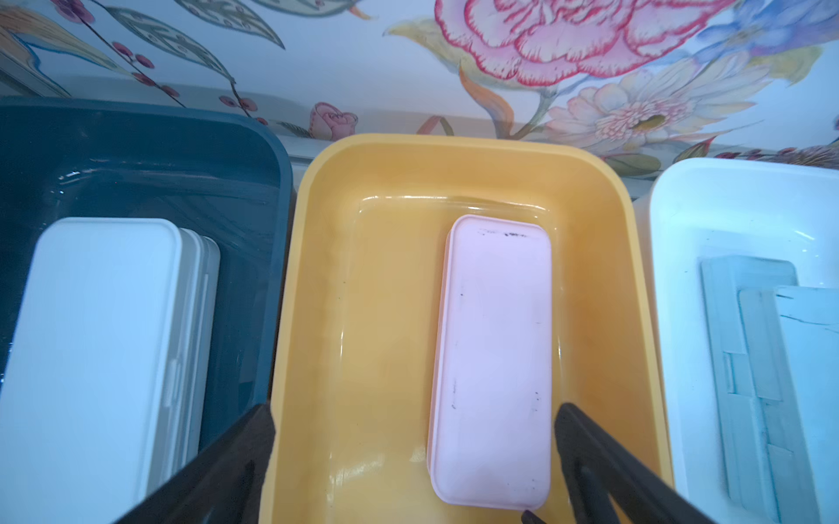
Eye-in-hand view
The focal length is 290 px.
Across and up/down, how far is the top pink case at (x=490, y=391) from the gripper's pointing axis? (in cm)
Shift 5.7 centimeters right and 9.9 centimeters down.
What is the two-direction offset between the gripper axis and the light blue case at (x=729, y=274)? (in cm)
You'd move 28.1 centimeters right and 4.4 centimeters down.
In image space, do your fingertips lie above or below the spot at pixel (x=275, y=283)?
In the photo, the fingertips are below the spot at pixel (x=275, y=283).
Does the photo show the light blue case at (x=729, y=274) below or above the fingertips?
The light blue case at (x=729, y=274) appears above the fingertips in the photo.
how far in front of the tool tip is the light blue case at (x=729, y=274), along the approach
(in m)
About 0.164 meters, forward only.
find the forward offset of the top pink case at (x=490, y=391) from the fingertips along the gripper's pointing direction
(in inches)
It's 3.6 inches.
